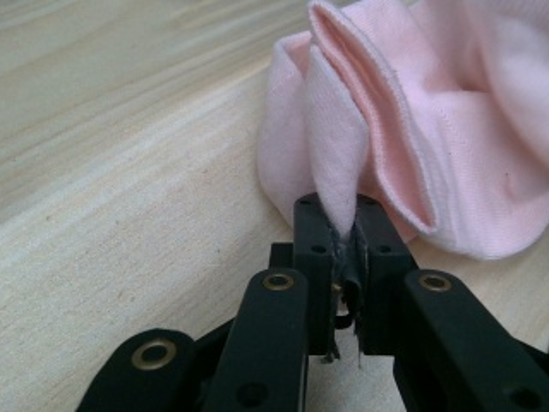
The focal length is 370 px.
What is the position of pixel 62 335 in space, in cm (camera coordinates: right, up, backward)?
(-5.2, -3.2, -9.6)

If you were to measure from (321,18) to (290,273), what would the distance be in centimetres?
6.1

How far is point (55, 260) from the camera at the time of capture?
10.3cm

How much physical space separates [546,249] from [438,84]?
74mm

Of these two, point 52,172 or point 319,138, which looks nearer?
point 319,138

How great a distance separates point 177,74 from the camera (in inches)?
5.25

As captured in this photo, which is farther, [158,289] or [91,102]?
[91,102]

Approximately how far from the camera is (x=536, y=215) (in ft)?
0.322

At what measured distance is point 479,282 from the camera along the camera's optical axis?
0.115 meters

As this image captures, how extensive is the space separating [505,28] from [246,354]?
92mm

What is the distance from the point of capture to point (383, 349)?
7.1 centimetres

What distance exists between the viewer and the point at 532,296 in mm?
116

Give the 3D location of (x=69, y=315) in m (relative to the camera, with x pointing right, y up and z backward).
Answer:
(-0.052, -0.028, -0.098)

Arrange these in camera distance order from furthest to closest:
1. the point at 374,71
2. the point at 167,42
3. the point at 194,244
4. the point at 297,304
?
the point at 167,42 > the point at 194,244 > the point at 374,71 > the point at 297,304

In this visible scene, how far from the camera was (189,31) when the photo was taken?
14.2 centimetres

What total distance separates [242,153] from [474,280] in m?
0.086

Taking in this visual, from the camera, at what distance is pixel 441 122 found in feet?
0.316
